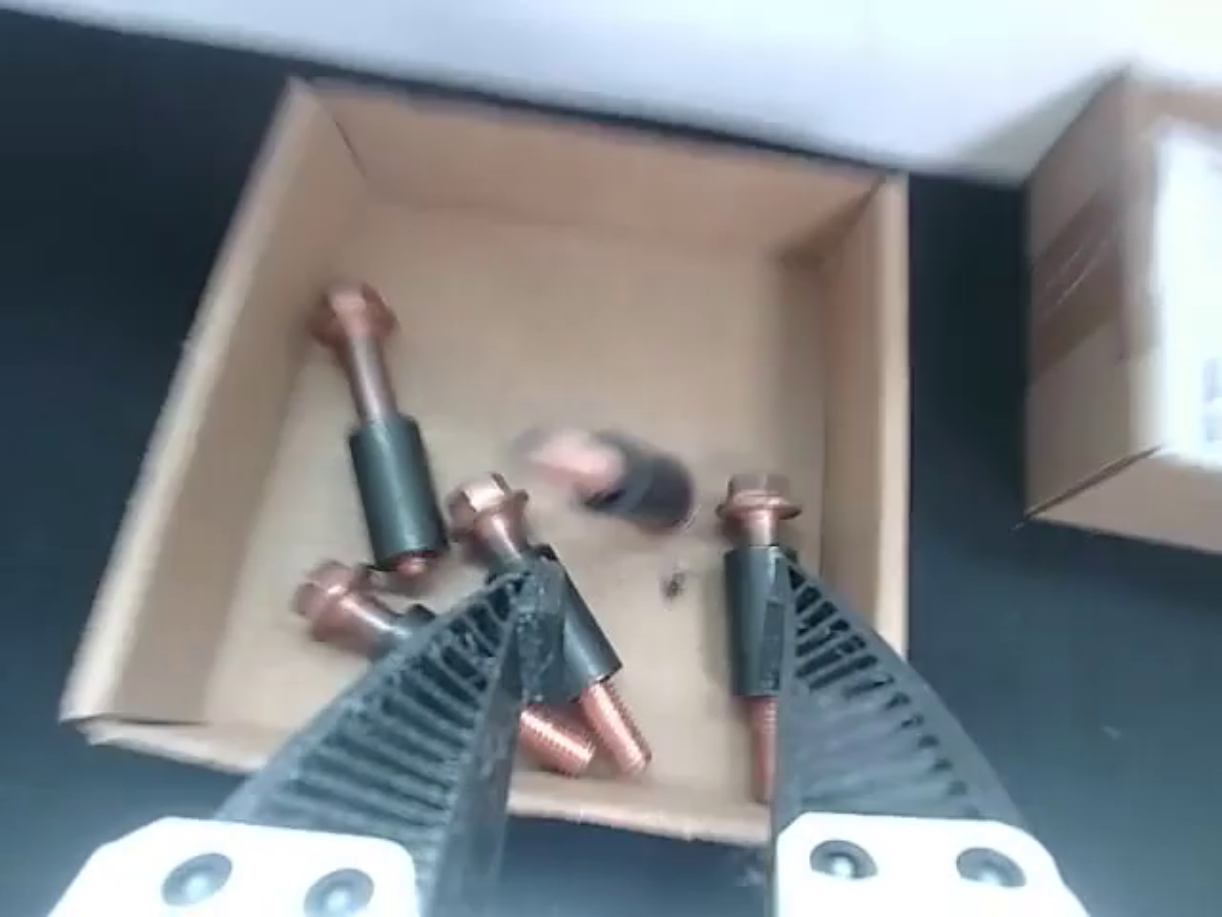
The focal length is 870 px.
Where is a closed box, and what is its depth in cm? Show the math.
Pixel: (1119, 325)
Edge pixels: (1123, 73), (1123, 533)
Span in the image = 533 - 73 = 460 px
Real span ≈ 11.8 cm
Distance = focal length · real span / span in the image = 870 · 11.8 / 460 = 22.3 cm
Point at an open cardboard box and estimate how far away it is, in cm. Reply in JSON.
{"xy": [230, 438], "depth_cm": 20.6}
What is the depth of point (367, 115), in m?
0.227
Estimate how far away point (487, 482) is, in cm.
22.1
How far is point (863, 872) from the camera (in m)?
0.076
